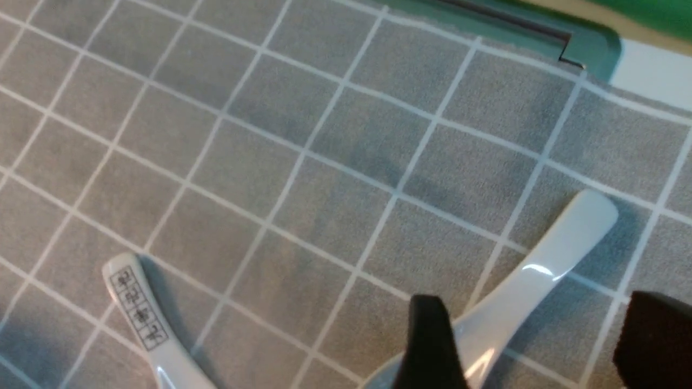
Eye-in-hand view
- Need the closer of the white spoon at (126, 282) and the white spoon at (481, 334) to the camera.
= white spoon at (481, 334)
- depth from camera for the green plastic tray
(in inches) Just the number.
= 8.2
